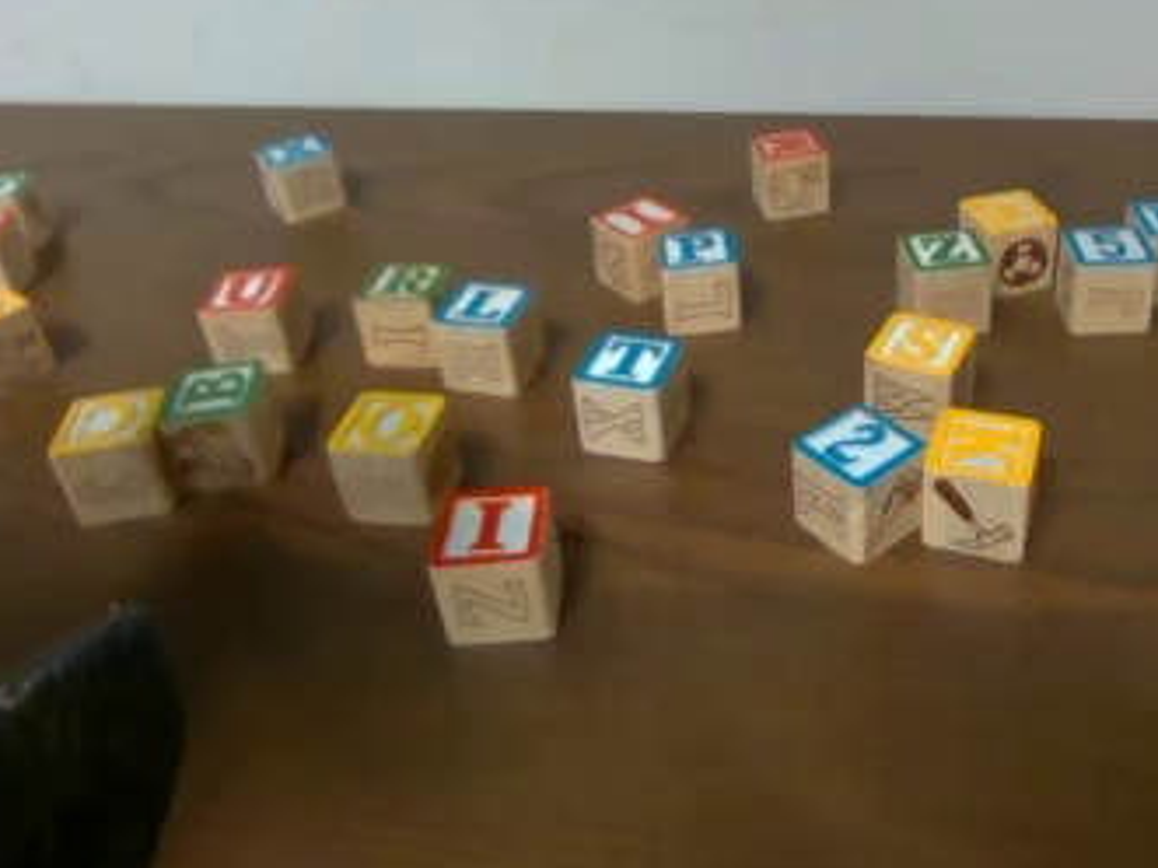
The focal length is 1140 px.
- If the J-marked block at (858, 460) got shoved away from the wooden cube at (491, 565), would it move to the right from the camera's view?
- yes
- Moving a pointer leftward across the image, is the red-lettered block at (250, 306) reached after the J-marked block at (858, 460)?
- yes
- If the red-lettered block at (250, 306) were turned to face the wooden cube at (491, 565), would it be facing to the right or left in the photo?
- right
- If the items were listed from top to bottom as they appear in the image, would the red-lettered block at (250, 306) come before the wooden cube at (491, 565)?
- yes
